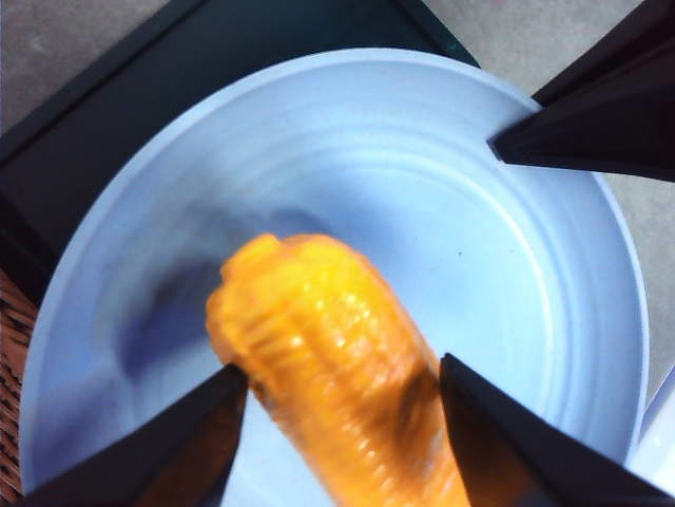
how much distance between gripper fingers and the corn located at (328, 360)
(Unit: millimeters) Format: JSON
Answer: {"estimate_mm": 13}
